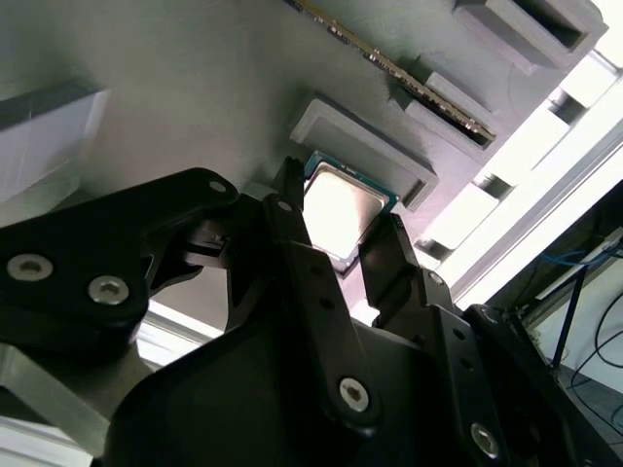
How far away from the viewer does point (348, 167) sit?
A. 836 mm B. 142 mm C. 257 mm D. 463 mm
B
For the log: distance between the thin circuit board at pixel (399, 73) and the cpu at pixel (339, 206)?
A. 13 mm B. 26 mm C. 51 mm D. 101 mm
C
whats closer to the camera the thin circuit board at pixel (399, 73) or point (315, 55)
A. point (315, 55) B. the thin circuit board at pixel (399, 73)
B
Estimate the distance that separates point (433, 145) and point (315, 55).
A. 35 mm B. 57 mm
B
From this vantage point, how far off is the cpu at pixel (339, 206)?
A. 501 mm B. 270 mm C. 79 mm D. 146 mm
D
